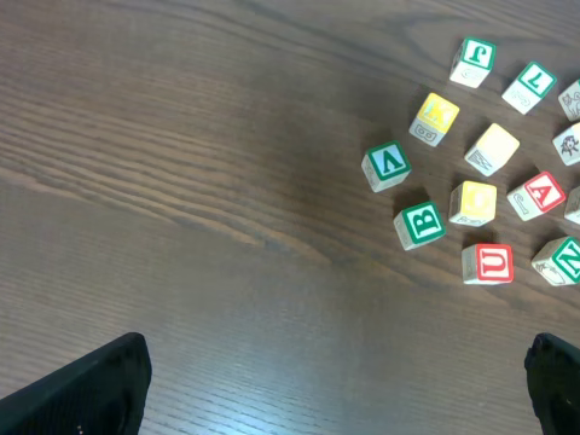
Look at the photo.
To keep a tool well away from the cube at (529, 88), on which side of the yellow block at (438, 112) should it wait, right or left in the image?
left

Which edge should a side-to-side scan start from, right or left, if the cube at (529, 88) is meant to come after the yellow block at (438, 112)?
left

